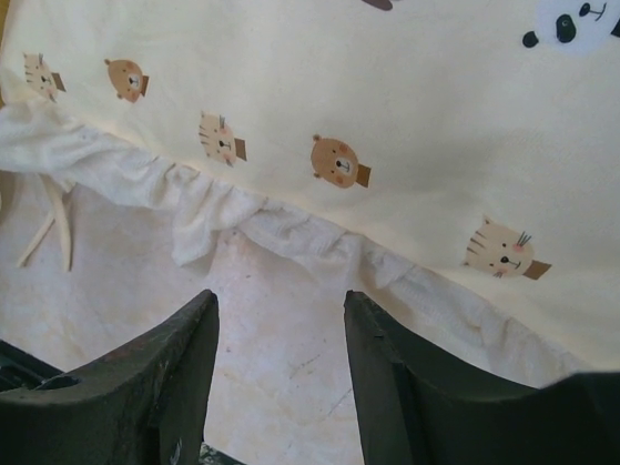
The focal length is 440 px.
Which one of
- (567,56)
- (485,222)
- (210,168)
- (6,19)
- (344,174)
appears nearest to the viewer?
(567,56)

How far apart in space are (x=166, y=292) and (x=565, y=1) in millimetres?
351

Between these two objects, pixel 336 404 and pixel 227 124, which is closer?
pixel 227 124

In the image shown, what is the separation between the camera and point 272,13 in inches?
7.18

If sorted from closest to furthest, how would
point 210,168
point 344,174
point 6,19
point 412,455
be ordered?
point 412,455 → point 344,174 → point 210,168 → point 6,19

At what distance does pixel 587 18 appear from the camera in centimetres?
13.9

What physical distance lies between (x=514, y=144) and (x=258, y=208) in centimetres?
13.4

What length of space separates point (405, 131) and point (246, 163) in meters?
0.09

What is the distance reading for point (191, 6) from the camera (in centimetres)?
20.3

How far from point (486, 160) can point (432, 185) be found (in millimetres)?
24

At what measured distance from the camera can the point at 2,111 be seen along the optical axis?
29.4cm

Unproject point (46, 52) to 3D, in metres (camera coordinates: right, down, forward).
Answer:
(-0.161, -0.109, 0.258)

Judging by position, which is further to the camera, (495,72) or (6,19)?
(6,19)

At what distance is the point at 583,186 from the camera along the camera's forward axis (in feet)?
0.49

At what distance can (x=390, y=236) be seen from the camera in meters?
0.21

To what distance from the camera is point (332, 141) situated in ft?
0.62

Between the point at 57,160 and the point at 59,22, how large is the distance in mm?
98

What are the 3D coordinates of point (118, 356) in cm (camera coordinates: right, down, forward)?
(-3.9, 2.5, 8.7)

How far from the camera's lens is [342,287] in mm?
222

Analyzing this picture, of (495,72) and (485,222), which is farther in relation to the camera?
(485,222)

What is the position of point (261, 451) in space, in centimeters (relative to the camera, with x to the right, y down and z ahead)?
(-4.0, 17.8, 34.9)

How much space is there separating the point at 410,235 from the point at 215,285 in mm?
220

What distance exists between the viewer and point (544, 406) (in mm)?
41
